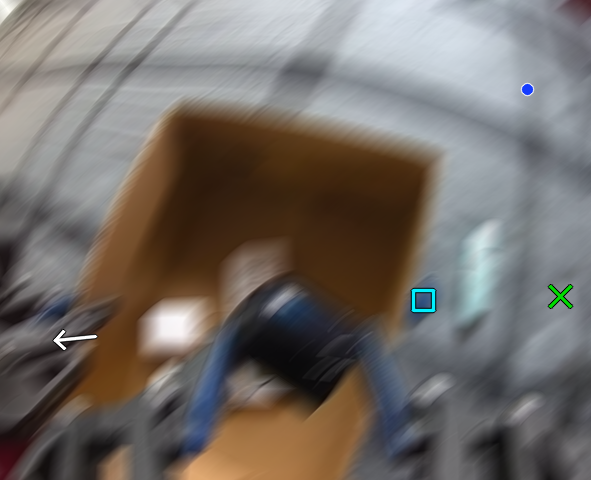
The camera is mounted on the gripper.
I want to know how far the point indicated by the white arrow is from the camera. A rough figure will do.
Approx. 14 centimetres.
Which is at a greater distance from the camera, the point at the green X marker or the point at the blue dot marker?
The point at the blue dot marker.
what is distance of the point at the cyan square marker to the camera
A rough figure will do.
Approx. 27 centimetres.
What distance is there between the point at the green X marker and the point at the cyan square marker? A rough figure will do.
Approx. 17 centimetres.
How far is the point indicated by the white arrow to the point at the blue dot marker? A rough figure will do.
Approx. 58 centimetres.
